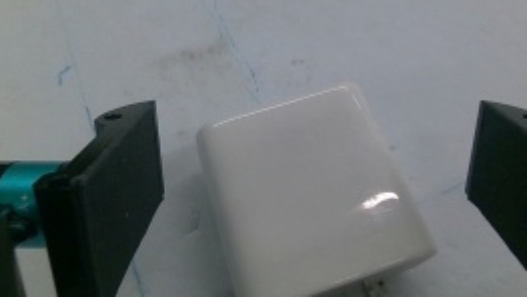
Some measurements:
Question: In this image, is the small white plug adapter narrower than 11 centimeters?
(A) Yes
(B) No
Answer: (A)

Question: What depth would a depth sensor at the camera report for the small white plug adapter?
(A) 6.8 centimeters
(B) 15.6 centimeters
(C) 10.3 centimeters
(D) 4.5 centimeters
Answer: (C)

